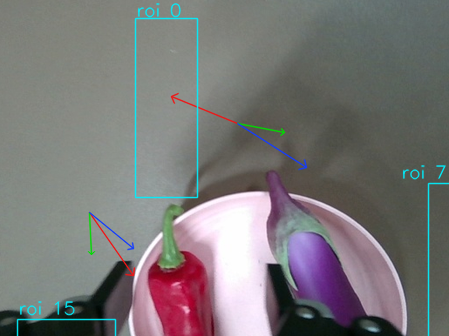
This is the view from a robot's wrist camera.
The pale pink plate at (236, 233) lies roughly 9 cm from the fingertips.
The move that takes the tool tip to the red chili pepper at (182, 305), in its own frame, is 2 cm left, 4 cm down and 6 cm forward.
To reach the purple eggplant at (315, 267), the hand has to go right.
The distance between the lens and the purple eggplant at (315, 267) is 20 cm.
